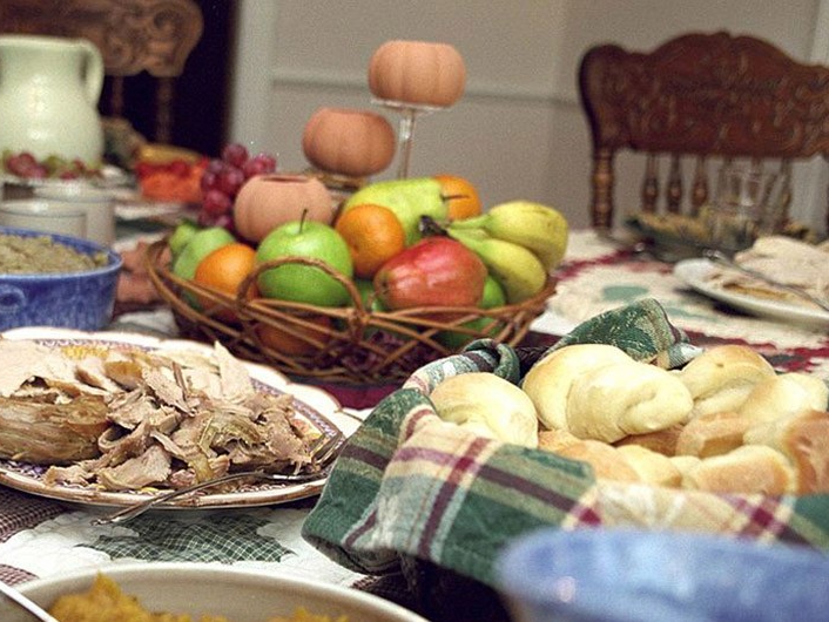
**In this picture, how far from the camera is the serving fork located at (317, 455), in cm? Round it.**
Maybe 127 cm.

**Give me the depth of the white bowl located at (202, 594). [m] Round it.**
The white bowl located at (202, 594) sits about 0.98 m away.

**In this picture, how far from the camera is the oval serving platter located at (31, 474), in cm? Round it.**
Looks like 121 cm.

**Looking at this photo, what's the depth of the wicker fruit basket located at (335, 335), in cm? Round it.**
I'd say 153 cm.

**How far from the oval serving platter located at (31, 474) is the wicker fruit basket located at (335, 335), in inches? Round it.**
My estimate is 15 in.

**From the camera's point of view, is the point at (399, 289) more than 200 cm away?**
No

